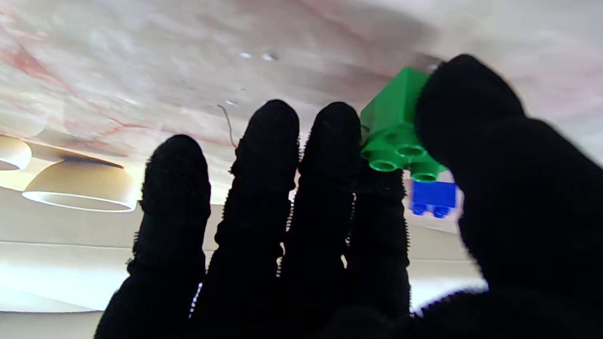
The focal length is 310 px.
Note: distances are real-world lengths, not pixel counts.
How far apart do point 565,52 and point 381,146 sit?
6.4 cm

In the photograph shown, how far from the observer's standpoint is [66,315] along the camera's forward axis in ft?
1.107

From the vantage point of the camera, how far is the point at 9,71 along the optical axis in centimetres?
19.0

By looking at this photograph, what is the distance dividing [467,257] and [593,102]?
36.6 centimetres

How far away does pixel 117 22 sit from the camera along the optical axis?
0.402 feet

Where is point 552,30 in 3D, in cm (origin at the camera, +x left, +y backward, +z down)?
(-7.4, -8.9, -4.1)

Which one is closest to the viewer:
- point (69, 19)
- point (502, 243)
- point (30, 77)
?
point (502, 243)

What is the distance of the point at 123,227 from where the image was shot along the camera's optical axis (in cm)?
37.4

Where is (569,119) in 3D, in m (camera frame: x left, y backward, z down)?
(-0.115, -0.131, -0.021)

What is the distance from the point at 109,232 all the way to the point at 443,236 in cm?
43.5

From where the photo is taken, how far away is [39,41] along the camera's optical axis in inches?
5.75

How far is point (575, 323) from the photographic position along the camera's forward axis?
0.045 meters

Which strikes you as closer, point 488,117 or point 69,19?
point 488,117

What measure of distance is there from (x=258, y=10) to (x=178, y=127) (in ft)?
0.511

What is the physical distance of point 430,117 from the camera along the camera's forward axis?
0.279 ft

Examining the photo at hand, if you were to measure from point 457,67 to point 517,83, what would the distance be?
0.158ft

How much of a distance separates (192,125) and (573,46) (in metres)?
0.209

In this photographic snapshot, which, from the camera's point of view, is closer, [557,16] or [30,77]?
[557,16]

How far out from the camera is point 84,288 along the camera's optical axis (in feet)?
1.123

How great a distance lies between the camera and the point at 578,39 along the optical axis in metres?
0.090

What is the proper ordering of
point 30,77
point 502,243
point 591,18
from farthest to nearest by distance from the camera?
point 30,77 > point 591,18 > point 502,243

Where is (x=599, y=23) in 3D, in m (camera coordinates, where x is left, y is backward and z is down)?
(-0.083, -0.084, -0.041)

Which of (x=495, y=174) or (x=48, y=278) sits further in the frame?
(x=48, y=278)
